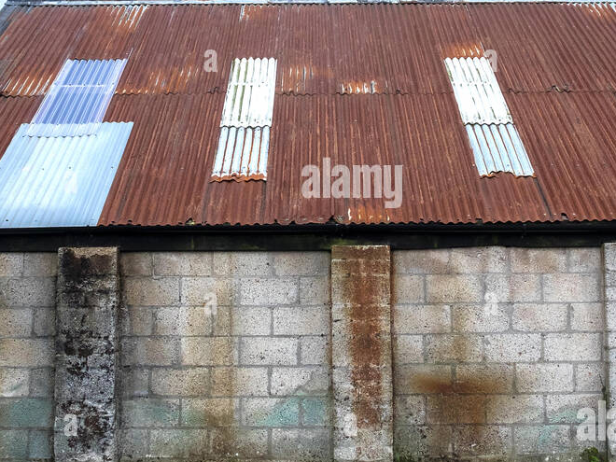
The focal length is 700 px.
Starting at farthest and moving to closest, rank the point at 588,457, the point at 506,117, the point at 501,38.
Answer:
the point at 501,38, the point at 506,117, the point at 588,457

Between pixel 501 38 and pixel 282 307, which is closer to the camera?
pixel 282 307

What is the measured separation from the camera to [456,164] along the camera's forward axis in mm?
8281

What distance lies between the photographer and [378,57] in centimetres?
1044

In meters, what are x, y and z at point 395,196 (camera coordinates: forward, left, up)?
(7.85, -0.99, 0.39)

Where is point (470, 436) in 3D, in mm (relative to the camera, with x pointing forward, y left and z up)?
(7441, -1758, -2208)

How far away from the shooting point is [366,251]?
24.4 ft

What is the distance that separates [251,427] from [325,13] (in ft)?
23.5

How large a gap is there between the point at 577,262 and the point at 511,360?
1300 mm

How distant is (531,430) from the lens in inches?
292

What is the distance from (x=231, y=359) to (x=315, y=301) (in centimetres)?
110

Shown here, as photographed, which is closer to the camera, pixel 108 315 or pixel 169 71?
pixel 108 315

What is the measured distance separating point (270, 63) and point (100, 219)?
387 centimetres

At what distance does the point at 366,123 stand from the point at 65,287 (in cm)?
413

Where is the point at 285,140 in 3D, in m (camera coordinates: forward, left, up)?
(8.83, 0.28, 1.14)

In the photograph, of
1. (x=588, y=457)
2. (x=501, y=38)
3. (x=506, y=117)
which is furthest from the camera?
(x=501, y=38)

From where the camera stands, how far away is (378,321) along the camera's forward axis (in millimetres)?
7329

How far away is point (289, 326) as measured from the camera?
25.1 feet

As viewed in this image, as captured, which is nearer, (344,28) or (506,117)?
(506,117)

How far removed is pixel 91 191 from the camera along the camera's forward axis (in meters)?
8.19

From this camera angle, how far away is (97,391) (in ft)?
24.7

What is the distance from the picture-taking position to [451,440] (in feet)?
24.5

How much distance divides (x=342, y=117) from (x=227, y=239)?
8.27 ft
